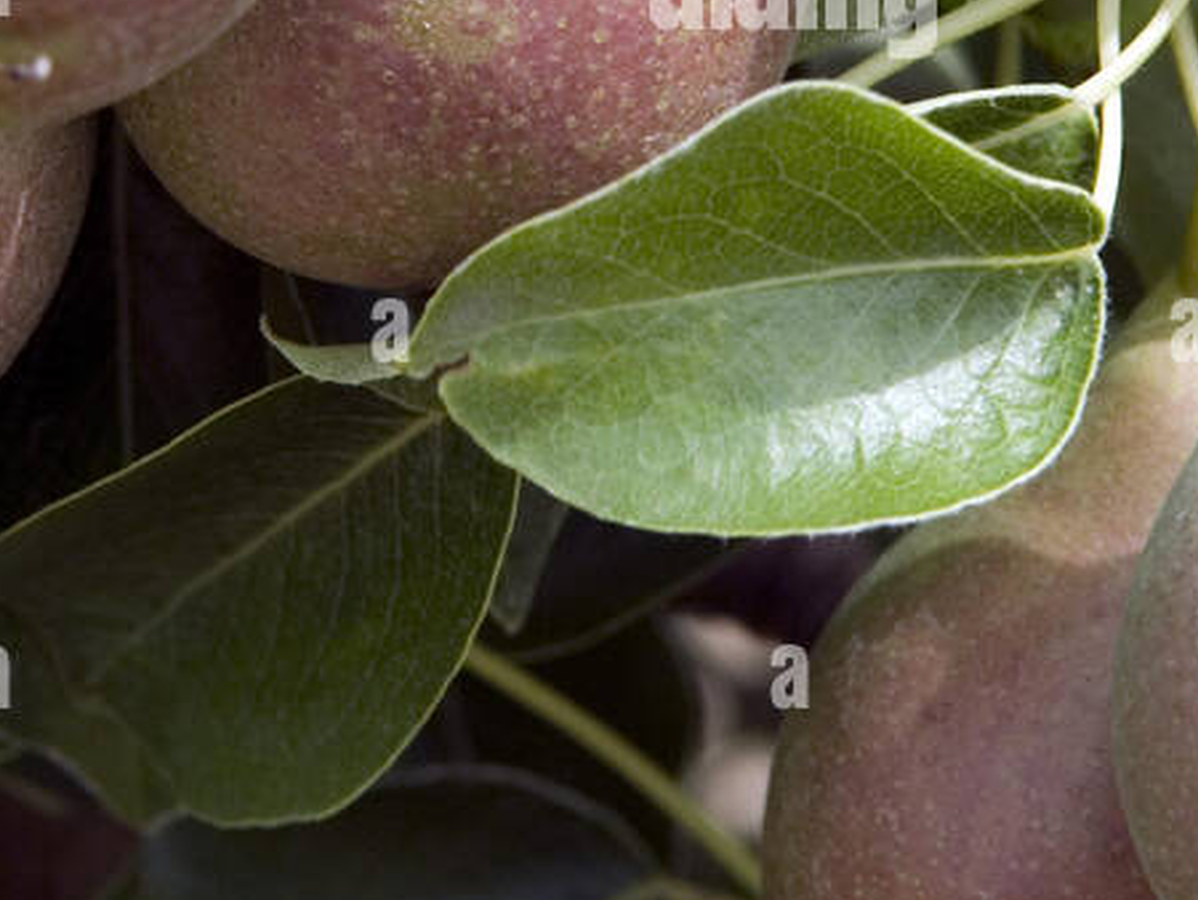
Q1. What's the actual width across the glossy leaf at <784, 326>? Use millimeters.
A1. 30 millimeters

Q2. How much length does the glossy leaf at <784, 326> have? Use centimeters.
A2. 4.8 centimeters

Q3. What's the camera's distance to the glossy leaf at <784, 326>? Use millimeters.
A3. 376 millimeters

